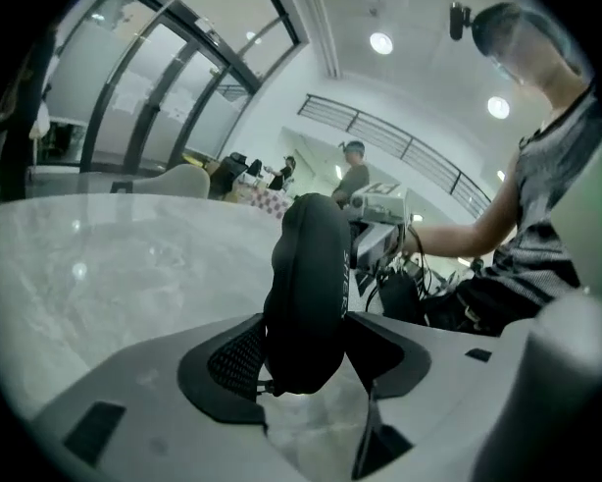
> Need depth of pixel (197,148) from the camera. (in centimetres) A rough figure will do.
Around 231 centimetres.
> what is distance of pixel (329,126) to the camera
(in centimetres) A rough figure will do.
Around 310 centimetres.
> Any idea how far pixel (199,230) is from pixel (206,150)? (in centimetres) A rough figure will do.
Around 332 centimetres.
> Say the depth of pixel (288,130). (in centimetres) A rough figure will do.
Around 342 centimetres.
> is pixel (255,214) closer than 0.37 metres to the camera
No.
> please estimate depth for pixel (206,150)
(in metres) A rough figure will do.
Around 2.49 metres.
